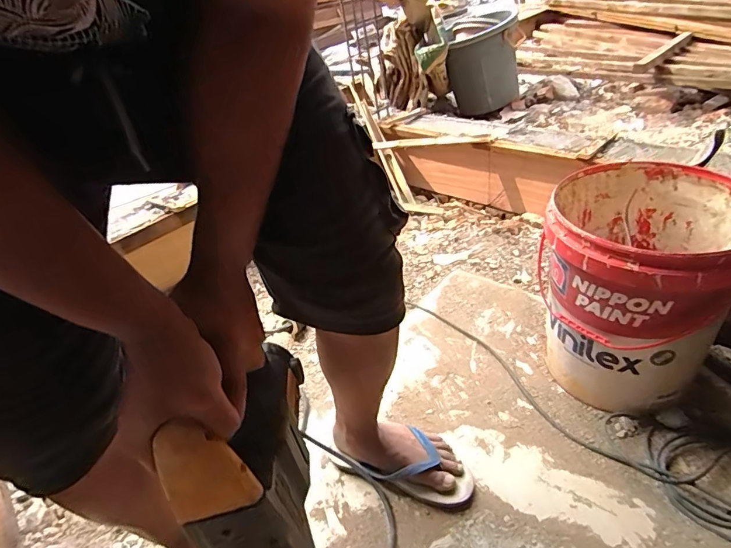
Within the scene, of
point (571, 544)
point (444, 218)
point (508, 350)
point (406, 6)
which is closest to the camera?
point (571, 544)

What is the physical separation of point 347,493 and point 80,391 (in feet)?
1.74

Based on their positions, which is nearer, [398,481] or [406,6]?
[398,481]

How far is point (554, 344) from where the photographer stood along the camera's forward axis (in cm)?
86.8

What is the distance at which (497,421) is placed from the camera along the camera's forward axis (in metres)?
0.85

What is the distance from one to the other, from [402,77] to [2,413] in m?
1.99

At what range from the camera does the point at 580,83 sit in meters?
2.12

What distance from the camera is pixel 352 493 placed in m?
0.78

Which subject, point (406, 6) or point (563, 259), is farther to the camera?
point (406, 6)

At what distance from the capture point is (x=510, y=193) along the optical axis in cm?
152.0

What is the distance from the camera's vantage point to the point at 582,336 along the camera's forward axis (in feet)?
2.51

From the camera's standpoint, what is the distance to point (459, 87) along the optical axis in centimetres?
215.2

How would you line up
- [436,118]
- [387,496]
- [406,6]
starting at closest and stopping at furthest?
[387,496] < [436,118] < [406,6]

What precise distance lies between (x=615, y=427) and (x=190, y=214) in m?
1.23

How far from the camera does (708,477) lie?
0.71 metres

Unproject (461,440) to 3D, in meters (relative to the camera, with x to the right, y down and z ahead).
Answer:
(0.181, 0.313, 0.829)

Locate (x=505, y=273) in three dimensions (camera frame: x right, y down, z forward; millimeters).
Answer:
(402, -2, 1252)

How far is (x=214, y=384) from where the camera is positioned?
322mm

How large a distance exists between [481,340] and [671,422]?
0.39 m

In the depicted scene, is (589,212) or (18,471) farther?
(589,212)

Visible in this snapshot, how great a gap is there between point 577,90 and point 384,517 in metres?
2.12

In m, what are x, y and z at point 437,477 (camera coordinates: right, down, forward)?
(0.123, 0.343, 0.742)

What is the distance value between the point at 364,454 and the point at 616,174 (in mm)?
709
